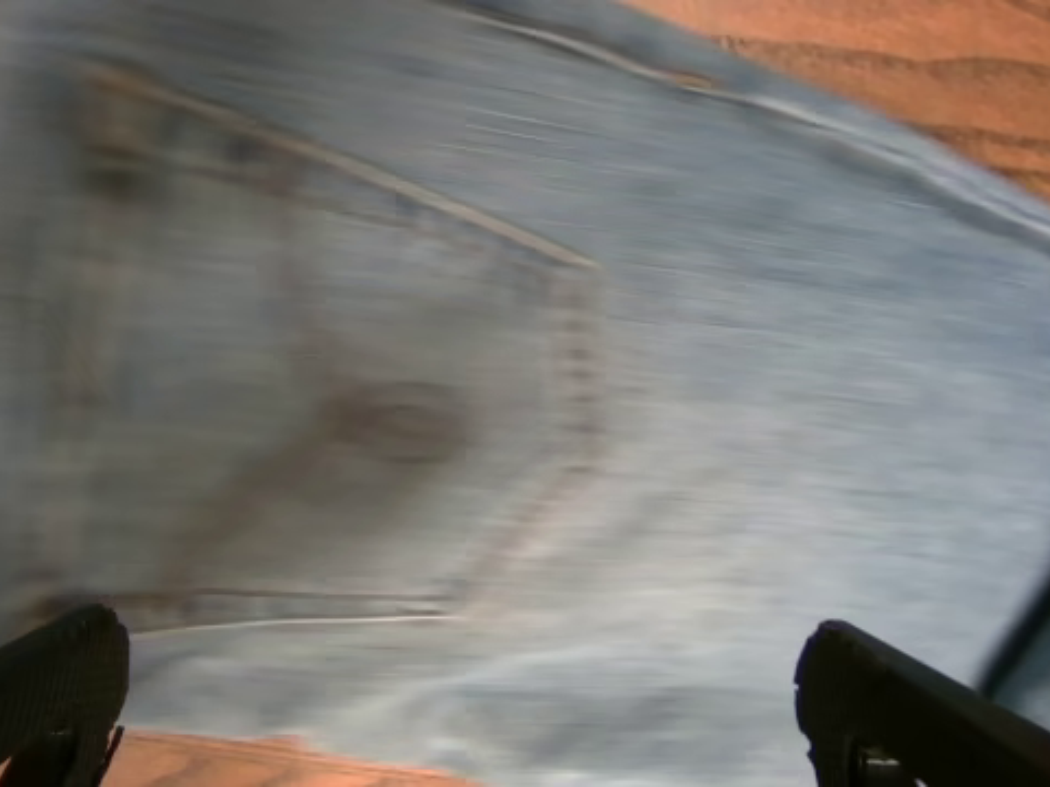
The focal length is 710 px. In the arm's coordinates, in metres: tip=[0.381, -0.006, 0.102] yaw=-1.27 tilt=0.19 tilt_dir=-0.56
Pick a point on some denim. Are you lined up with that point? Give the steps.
Denim: pixel (425, 339)
Going straight down, the gripper lands at: (409, 385)
Offset right in the picture ≈ 0.005 m
Offset up in the picture ≈ 0.013 m
Picture right, in the arm's axes = (cos(yaw), sin(yaw)) = (cos(-1.27), sin(-1.27)) = (0.296, -0.955)
Picture up, in the arm's axes = (-sin(yaw), cos(yaw)) = (0.955, 0.296)
Move = offset right × picture right + offset up × picture up = 0.005 × (0.296, -0.955) + 0.013 × (0.955, 0.296) = (0.014, -0.001) m
New position = tip + move = (0.381, -0.006) + (0.014, -0.001) = (0.395, -0.007) m
Distance to move = √(0.014² + (-0.001)²) = 0.014 m
Lined up (within 0.02 m)? 0.014 < 0.02, so yes
